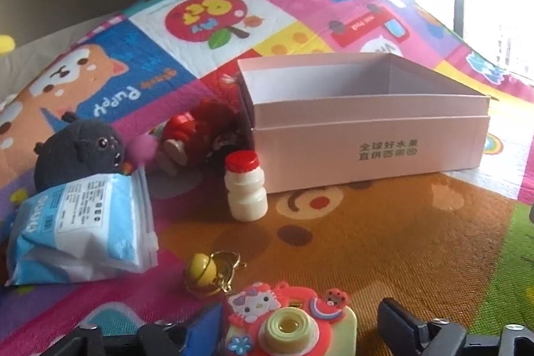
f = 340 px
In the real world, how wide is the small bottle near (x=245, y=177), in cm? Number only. 2.4
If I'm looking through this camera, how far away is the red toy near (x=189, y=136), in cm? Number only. 27.3
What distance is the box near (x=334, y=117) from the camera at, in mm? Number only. 220
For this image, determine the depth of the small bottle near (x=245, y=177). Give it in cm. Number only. 21.1
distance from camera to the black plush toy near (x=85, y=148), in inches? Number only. 8.9
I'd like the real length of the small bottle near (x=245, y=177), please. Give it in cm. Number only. 4.7
